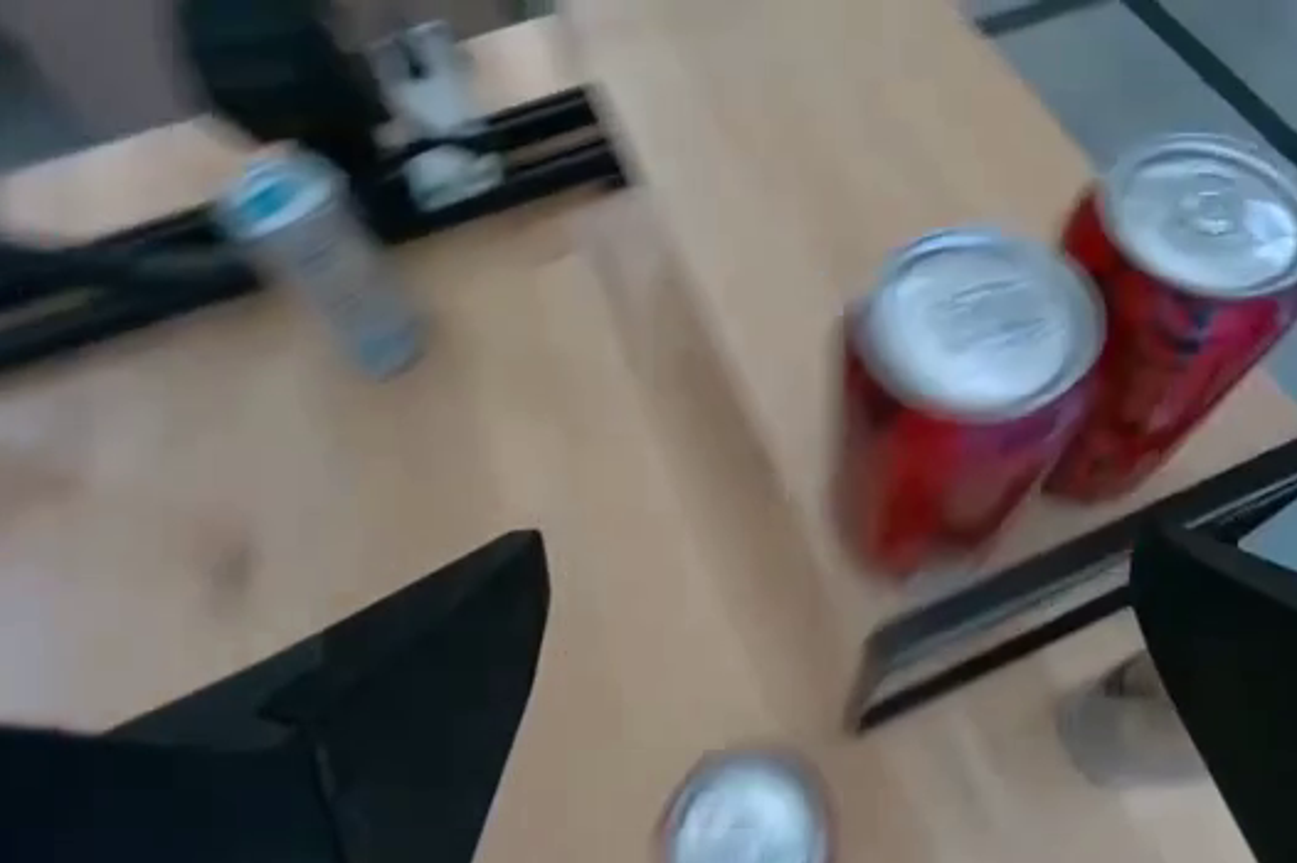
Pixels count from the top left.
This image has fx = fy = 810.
Suppose the silver can located at <745, 827> is dragged straight away from the silver lid located at <980, 324>. Which way does it move in the camera's view, left or right? Format: JSON
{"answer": "left"}

If the arm drove the camera straight at either of the silver can located at <745, 827> or the silver lid located at <980, 324> at the same speed, which would leave less time to stop before impact? Format: JSON
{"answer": "the silver lid"}

If the silver lid located at <980, 324> and the silver can located at <745, 827> were slid sideways until both sat on one line of sight from the camera, which would be hidden behind the other, the silver can located at <745, 827> or the silver lid located at <980, 324>? Format: JSON
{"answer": "the silver can"}

To carry something from the red canned beverage located at <1194, 233> over to the silver lid located at <980, 324>, which direction in the camera image does the arm travel, right or left? Format: JSON
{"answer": "left"}

Swinging the camera right or left: which one points it more at the red canned beverage located at <1194, 233>? Format: JSON
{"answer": "right"}

If y grows downward from the top of the photo, does the red canned beverage located at <1194, 233> have a smaller y than the silver can located at <745, 827>? Format: JSON
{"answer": "yes"}

